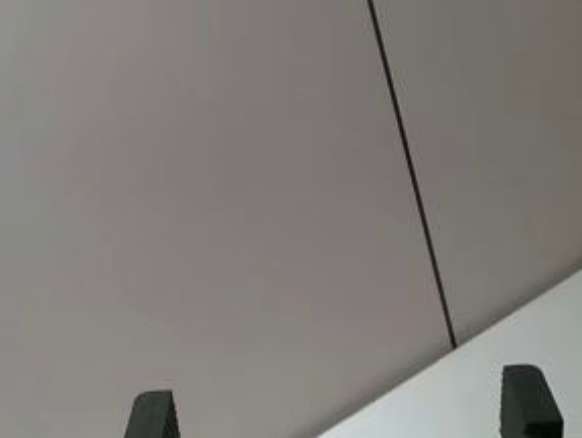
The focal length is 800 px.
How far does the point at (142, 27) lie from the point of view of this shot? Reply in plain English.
In camera coordinates, the point at (142, 27) has a depth of 46.0 centimetres.

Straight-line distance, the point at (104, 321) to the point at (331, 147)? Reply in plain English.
In the real scene, the point at (104, 321) and the point at (331, 147) are separated by 18.4 centimetres, point to point.

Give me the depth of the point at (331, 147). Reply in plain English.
Looking through the camera, the point at (331, 147) is about 54.0 centimetres away.

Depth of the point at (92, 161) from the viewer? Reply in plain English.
In this image, the depth of the point at (92, 161) is roughly 46.8 centimetres.

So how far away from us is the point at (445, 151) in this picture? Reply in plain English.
The depth of the point at (445, 151) is 58.5 centimetres.

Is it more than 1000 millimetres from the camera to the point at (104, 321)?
No

